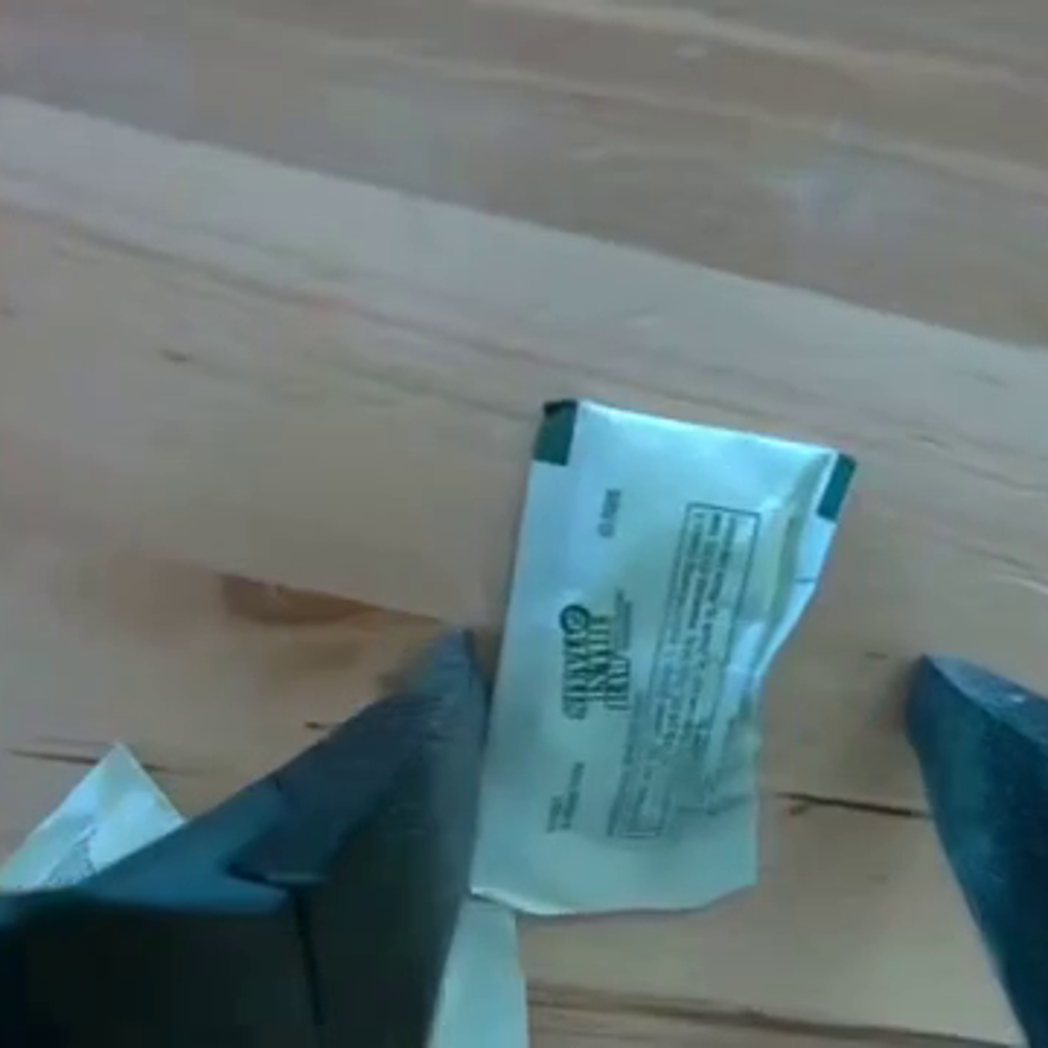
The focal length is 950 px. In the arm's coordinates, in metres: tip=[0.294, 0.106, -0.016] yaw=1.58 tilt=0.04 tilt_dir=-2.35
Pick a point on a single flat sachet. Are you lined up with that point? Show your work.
Single flat sachet: at (653, 624)
Where the gripper would land: (713, 687)
Offset right in the picture ≈ -0.007 m
Offset up in the picture ≈ 0.011 m
Picture right, in the arm's axes = (cos(yaw), sin(yaw)) = (cos(1.58), sin(1.58)) = (-0.009, 1.000)
Picture up, in the arm's axes = (-sin(yaw), cos(yaw)) = (-1.000, -0.009)
Move = offset right × picture right + offset up × picture up = -0.007 × (-0.009, 1.000) + 0.011 × (-1.000, -0.009) = (-0.011, -0.007) m
Goal = tip + move = (0.294, 0.106) + (-0.011, -0.007) = (0.283, 0.099) m
Distance to move = √((-0.011)² + (-0.007)²) = 0.013 m
Lined up (within 0.02 m)? 0.013 < 0.02, so yes
